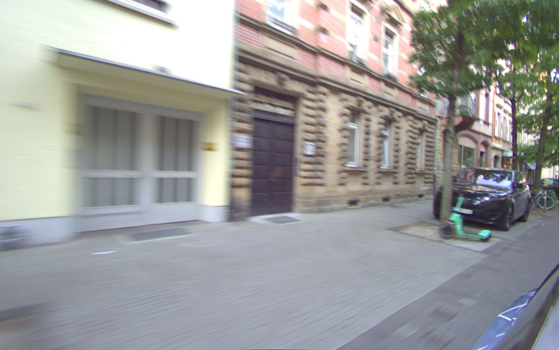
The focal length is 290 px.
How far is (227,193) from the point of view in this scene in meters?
7.11

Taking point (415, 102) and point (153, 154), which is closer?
point (153, 154)

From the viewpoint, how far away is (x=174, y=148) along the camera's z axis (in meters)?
6.68

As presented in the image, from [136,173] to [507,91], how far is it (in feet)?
42.1

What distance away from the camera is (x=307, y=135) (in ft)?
29.0

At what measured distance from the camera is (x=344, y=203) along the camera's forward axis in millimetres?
10003

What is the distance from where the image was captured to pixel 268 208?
8309 mm

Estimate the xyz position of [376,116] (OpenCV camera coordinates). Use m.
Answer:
(3.95, -2.08, 11.39)

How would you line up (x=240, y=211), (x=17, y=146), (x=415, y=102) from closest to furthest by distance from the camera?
1. (x=17, y=146)
2. (x=240, y=211)
3. (x=415, y=102)

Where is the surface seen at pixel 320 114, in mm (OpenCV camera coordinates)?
(1403, -1719, 9091)

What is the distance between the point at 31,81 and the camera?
4651 millimetres

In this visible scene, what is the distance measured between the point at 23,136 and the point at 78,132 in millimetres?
838

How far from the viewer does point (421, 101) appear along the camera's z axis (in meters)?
14.3

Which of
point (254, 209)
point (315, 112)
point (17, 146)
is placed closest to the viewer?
point (17, 146)

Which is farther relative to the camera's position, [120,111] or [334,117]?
[334,117]

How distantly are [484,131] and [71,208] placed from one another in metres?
25.3

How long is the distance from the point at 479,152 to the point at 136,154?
23.3 m

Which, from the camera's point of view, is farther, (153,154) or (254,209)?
(254,209)

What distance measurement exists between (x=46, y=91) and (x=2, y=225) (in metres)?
2.13

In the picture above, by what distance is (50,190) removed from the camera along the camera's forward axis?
4875 mm

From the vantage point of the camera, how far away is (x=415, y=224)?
8.11 m

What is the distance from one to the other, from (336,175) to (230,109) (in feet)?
14.6

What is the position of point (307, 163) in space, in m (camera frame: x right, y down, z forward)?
(0.96, -0.25, 8.94)
